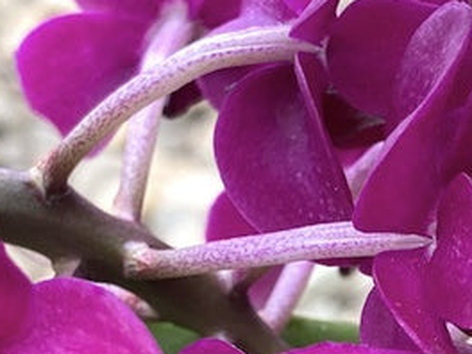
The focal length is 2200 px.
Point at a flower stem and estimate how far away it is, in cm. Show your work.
Position in the image: (265, 251)
Opposite edges: (126, 265), (422, 236)
Apparent span = sqrt((422 - 126)^2 + (265 - 236)^2) = 297 px
Actual span: about 2.2 cm
Depth = focal length * actual span / apparent span = 2200 * 2.2 / 297 = 16.3 cm
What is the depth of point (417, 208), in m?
0.16
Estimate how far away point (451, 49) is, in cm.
15.7
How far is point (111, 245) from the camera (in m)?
0.17
